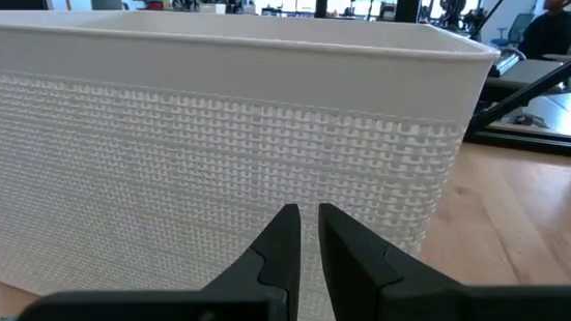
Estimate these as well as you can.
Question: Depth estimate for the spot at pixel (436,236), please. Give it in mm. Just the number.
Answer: 406

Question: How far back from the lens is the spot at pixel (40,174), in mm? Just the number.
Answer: 220

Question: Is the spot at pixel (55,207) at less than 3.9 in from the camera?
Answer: no

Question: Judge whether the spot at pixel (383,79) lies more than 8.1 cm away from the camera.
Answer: yes

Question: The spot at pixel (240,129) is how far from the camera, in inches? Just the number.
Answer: 6.7

